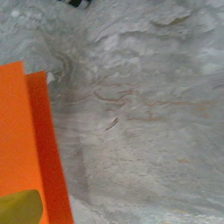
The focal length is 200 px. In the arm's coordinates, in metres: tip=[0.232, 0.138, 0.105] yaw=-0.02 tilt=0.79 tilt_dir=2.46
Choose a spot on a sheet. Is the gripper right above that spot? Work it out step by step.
Sheet: pixel (9, 143)
Where the gripper would land: (208, 165)
Gap right in the image ≈ -0.149 m
Gap up in the image ≈ 0.021 m
Image right, in the arm's axes = (cos(yaw), sin(yaw)) = (cos(-0.02), sin(-0.02)) = (1.000, -0.020)
Image up, in the arm's axes = (-sin(yaw), cos(yaw)) = (0.020, 1.000)
Move = gap right · image right + gap up · image up = -0.149 · (1.000, -0.020) + 0.021 · (0.020, 1.000) = (-0.149, 0.024) m
New position = tip + move = (0.232, 0.138) + (-0.149, 0.024) = (0.083, 0.162) m
Length of the move = √((-0.149)² + 0.024²) = 0.151 m
Lined up (within 0.02 m)? 0.151 ≥ 0.02, so no
